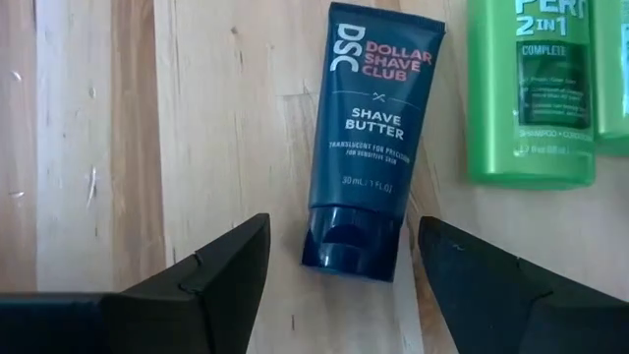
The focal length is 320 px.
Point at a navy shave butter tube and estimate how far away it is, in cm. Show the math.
Position in the image: (383, 42)
Edge pixels: (315, 134), (416, 151)
Span in pixels = √((416 - 315)² + (151 - 134)²) = 102 px
Real span ≈ 3.3 cm
Distance = focal length · real span / span in pixels = 320 · 3.3 / 102 = 10.4 cm
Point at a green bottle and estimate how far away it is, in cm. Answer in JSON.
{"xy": [529, 119], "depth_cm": 10.0}
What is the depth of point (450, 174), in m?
0.121
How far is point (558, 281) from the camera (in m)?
0.062
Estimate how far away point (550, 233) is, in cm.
12.0
